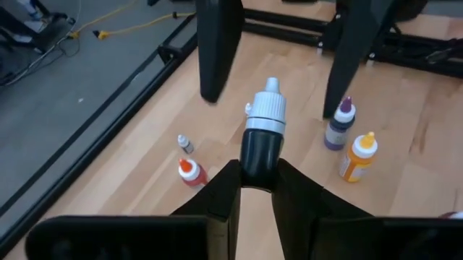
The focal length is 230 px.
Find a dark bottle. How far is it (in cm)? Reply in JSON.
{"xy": [265, 123], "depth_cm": 10.2}
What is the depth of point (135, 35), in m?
2.43
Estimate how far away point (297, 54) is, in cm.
54.4
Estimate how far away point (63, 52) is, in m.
2.54
